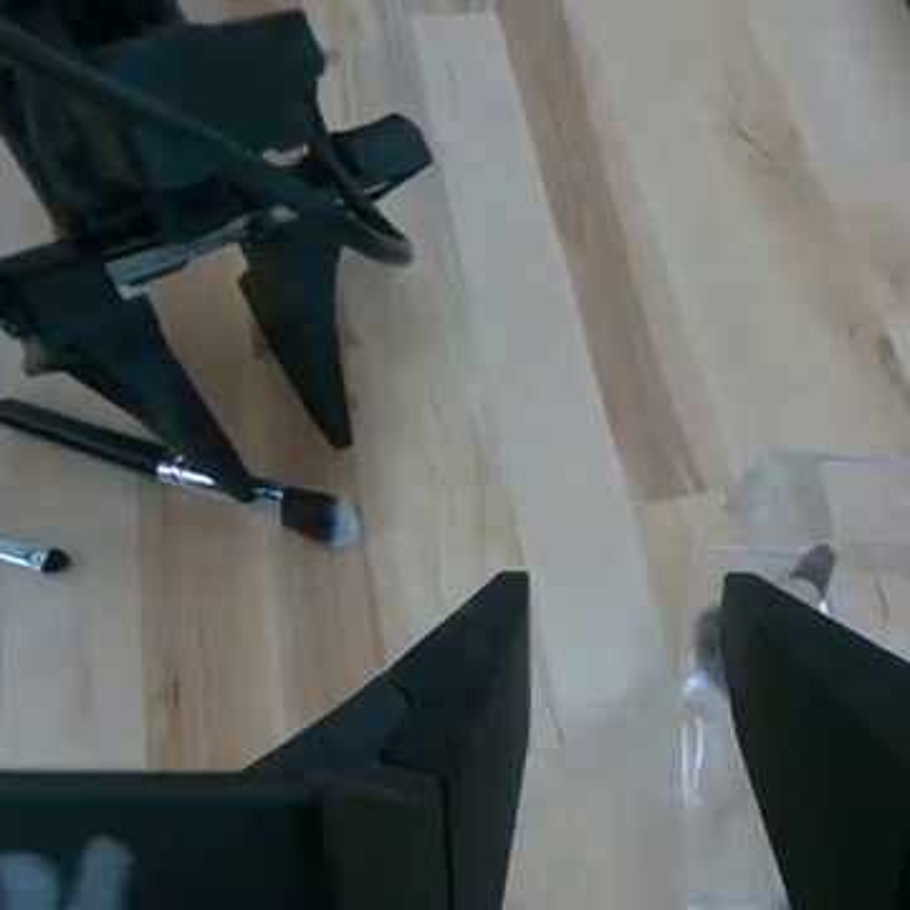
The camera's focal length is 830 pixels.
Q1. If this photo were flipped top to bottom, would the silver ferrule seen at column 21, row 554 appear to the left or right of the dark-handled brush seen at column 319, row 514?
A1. Left

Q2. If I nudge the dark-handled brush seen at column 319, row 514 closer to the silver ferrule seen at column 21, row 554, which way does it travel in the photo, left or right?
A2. Left

